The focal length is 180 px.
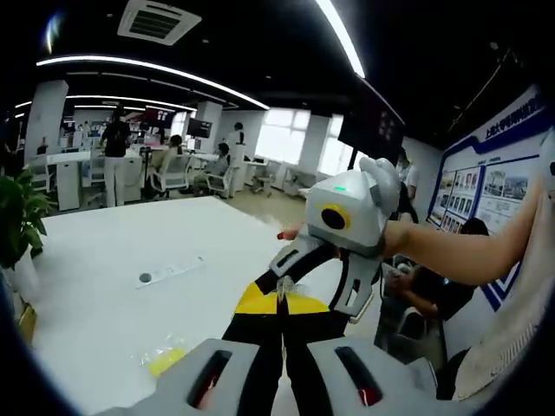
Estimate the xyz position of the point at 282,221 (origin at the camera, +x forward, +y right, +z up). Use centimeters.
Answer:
(334.6, 1.8, -24.2)

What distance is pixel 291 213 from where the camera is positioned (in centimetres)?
390.0

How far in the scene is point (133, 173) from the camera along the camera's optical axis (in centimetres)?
217.0

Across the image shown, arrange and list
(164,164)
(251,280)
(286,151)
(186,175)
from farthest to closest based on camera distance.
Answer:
(286,151), (186,175), (164,164), (251,280)

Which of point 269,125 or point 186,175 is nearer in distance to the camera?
point 186,175

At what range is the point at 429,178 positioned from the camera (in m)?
3.303

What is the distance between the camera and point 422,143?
3293mm

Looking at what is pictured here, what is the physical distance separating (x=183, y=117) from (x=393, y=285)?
7.195 metres

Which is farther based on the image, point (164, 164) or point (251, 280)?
point (164, 164)

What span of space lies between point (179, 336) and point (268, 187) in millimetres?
4786

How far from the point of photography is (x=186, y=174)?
2.596 m

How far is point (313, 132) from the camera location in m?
4.977

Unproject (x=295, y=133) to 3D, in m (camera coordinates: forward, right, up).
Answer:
(5.229, 0.423, 2.271)

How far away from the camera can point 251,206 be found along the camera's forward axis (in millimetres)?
3716

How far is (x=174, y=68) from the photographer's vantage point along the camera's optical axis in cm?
247.8

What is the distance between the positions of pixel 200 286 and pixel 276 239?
461mm

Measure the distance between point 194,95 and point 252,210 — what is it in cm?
489.4

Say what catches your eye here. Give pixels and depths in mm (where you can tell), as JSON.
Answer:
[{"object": "bare forearm", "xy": [460, 251]}, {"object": "white strip", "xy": [169, 273], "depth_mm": 447}, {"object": "seated person", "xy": [434, 295]}, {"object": "bag", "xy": [165, 357]}]
